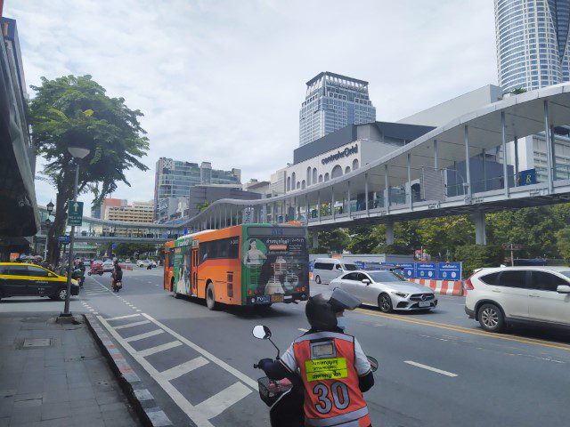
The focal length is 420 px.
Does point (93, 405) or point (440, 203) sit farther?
point (440, 203)

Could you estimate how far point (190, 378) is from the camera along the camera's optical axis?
23.4 ft

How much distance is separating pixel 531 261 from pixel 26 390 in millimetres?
41614

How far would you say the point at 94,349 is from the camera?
9305 millimetres

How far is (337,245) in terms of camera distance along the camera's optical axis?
64375mm

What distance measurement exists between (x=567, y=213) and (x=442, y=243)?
17.0 m

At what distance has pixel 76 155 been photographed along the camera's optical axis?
507 inches

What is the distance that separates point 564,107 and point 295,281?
24767mm

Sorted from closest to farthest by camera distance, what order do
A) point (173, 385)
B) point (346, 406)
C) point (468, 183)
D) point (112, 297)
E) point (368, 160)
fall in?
point (346, 406), point (173, 385), point (112, 297), point (468, 183), point (368, 160)

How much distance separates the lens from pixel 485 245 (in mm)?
28453

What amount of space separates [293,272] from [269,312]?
1957mm

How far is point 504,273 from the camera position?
10.5m

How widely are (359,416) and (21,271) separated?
20.8 meters

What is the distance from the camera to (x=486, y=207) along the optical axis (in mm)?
30984

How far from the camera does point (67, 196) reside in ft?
102

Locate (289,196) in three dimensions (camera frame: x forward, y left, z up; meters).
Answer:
(57.34, -0.67, 2.37)

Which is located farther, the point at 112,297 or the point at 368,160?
the point at 368,160

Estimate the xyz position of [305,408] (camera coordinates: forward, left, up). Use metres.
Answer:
(2.80, -0.13, -1.30)

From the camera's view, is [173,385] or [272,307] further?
[272,307]

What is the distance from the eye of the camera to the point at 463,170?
181ft

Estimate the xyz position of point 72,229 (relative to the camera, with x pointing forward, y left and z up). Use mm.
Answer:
(12742, 6430, -472)

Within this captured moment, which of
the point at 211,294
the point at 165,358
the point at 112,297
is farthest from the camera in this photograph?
the point at 112,297

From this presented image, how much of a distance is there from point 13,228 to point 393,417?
26112mm
